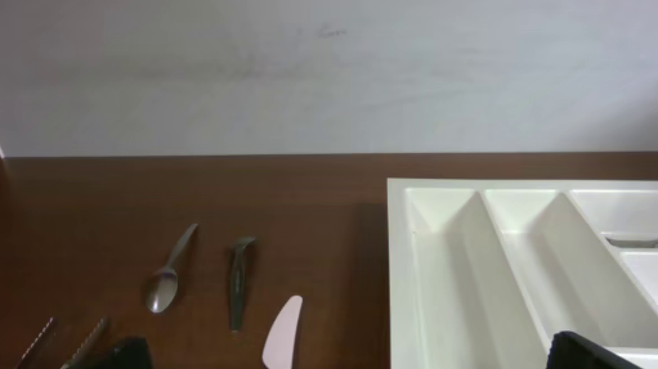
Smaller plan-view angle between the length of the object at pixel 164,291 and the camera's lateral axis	86 degrees
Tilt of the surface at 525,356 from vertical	3 degrees
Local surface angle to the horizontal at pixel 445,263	1 degree
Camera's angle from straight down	63 degrees
